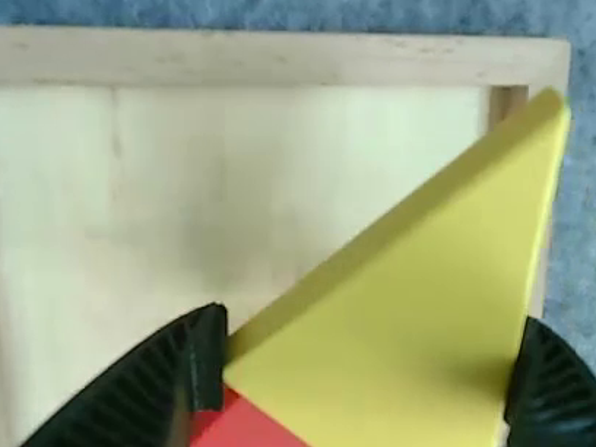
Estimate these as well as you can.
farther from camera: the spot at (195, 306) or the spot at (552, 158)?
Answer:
spot at (195, 306)
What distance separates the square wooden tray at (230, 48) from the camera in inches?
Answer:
4.4
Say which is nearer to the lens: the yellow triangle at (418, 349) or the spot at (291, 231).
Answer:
yellow triangle at (418, 349)
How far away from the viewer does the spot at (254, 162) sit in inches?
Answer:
5.0
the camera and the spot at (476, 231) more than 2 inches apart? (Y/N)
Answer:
Y
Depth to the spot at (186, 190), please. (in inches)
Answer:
4.9
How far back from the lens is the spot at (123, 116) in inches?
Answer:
4.6
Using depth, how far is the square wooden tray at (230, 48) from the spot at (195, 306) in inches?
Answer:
2.0
